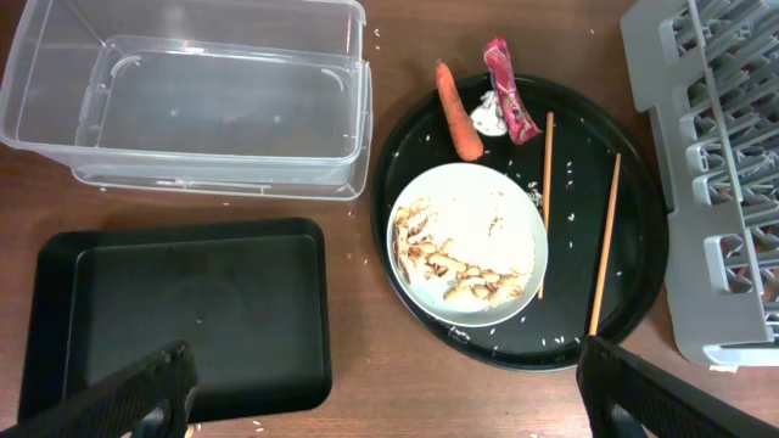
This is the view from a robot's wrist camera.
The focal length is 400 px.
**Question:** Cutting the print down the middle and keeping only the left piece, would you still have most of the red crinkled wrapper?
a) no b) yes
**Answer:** a

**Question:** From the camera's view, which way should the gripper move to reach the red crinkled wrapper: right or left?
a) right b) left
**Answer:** a

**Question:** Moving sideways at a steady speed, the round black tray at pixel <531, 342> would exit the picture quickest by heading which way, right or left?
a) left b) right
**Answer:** b

